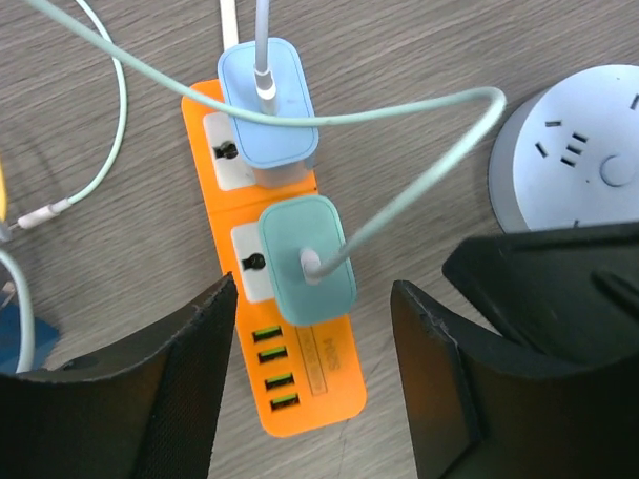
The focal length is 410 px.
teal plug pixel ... (x=305, y=261)
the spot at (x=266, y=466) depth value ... 21.0 centimeters.
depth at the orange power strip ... 18.0 centimeters.
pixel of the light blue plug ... (x=268, y=101)
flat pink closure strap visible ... False.
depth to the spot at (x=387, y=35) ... 21.2 centimeters.
